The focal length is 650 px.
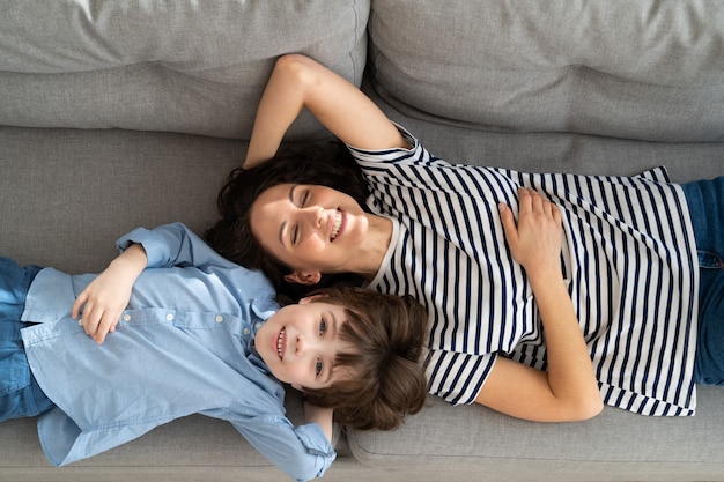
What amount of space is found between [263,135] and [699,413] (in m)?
1.27

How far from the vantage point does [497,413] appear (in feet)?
5.21

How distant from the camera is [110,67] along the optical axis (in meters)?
1.59

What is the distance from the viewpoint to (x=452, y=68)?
1.60 m

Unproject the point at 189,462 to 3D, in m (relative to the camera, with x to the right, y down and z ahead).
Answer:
(-0.41, 0.53, 1.54)

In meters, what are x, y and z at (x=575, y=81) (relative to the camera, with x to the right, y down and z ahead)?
(0.55, -0.41, 1.67)

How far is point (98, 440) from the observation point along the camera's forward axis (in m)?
1.44

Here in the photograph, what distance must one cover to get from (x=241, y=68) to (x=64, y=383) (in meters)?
0.82

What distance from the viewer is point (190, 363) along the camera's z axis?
147cm

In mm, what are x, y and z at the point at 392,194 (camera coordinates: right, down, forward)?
(77, -117, 1641)

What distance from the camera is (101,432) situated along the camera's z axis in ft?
4.70

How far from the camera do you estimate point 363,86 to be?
1.83 meters

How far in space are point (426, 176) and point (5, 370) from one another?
1049 mm

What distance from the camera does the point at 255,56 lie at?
1.52m

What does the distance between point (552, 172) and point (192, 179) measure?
978mm

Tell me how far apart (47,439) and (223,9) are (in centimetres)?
104

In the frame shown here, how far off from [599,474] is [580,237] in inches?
24.2

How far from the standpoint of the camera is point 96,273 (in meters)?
1.67
